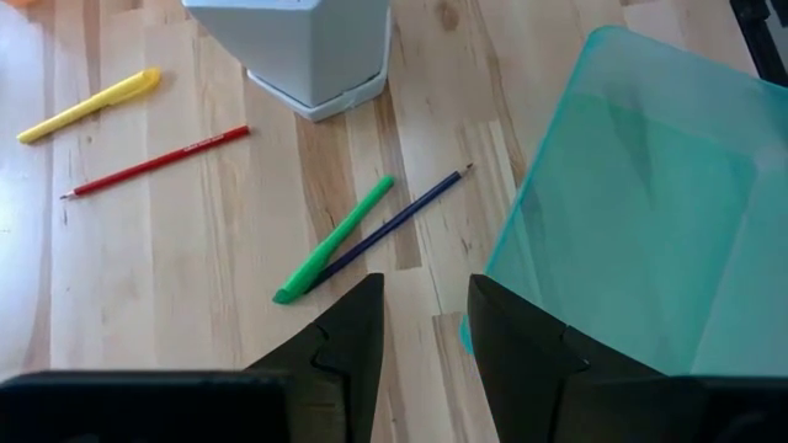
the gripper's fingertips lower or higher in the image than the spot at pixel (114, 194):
lower
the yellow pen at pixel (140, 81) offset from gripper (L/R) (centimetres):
24.6 to the left
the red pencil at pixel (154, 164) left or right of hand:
left
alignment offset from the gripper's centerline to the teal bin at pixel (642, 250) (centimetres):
18.5 to the right, 7.1 down
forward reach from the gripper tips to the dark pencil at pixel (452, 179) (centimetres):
22.9
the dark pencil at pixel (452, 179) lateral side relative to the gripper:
right
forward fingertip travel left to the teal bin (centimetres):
19.4
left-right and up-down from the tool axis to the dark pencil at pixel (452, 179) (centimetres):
3.5 to the right, 2.2 down
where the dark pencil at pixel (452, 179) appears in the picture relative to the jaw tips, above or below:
above
